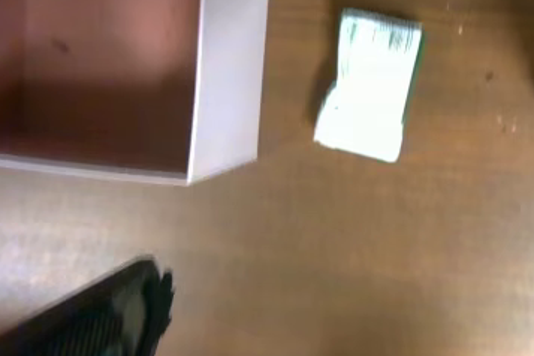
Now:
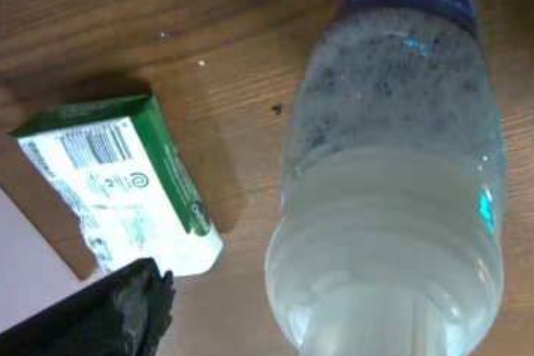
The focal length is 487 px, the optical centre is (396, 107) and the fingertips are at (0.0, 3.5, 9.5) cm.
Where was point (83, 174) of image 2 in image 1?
[372, 50]
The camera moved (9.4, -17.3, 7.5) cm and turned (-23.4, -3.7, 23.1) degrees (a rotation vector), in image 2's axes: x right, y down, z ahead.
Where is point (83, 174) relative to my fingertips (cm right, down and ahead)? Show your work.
In image 1: (372, 50)
Lens distortion: small
Corrected for the turn = (372, 50) rotated by (23.4, 3.7, -23.1) degrees = (335, -158)
Parallax in y = -158 - 174 = -332 px
Pixels from centre = -158 - 107 = -265 px
Depth = (focal length · move down - pixels from centre · move ahead) / parallax = (487 · (-17.3) - (-265) · 7.5) / (-332) = (-8425.1 - (-1987.5)) / (-332) = -6437.6 / (-332) = 19.4 cm
Right of the camera = (x - centre x) · depth / focal length = (83 - 396) · 19.4 / 487 = -12.5 cm
Down from the camera = (y - centre y) · depth / focal length = (174 - 107) · 19.4 / 487 = 2.7 cm
From the fingertips = (right, down, depth) - fingertips = (-12.5, 2.7, 19.4) - (0.0, 3.5, 9.5) = (-12.5, -0.8, 9.9) cm
Between the fingers? no
